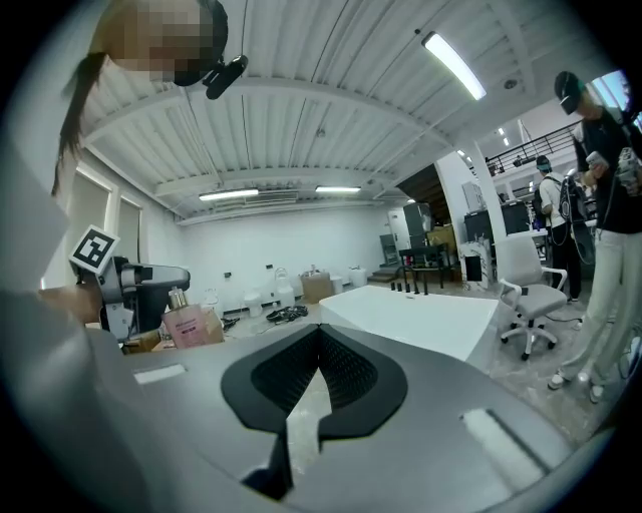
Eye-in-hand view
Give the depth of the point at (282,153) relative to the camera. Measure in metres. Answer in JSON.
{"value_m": 2.25}

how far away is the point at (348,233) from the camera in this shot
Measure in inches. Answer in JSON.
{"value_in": 185}

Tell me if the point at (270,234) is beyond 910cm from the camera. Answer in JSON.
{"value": false}

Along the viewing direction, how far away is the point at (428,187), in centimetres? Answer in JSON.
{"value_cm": 350}

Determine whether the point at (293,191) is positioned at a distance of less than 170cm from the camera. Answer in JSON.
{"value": false}

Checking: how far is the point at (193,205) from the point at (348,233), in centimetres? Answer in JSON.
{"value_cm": 442}

